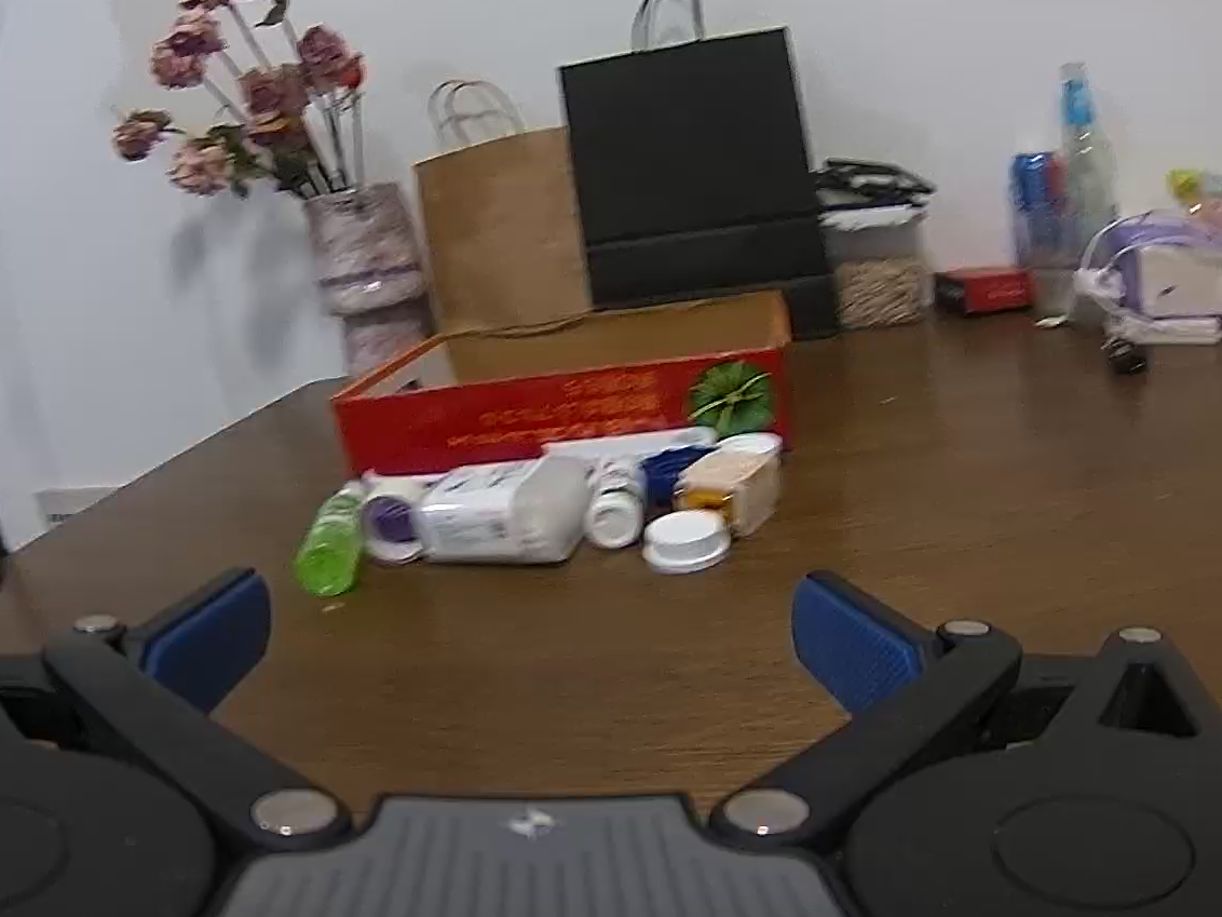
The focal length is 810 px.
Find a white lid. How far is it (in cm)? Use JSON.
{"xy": [684, 540], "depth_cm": 38.7}
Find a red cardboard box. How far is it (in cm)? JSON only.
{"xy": [480, 393], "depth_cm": 54.7}
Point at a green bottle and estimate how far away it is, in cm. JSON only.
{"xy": [325, 564], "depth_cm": 42.7}
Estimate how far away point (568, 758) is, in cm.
26.7
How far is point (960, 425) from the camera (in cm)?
49.2
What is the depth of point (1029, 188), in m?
0.758
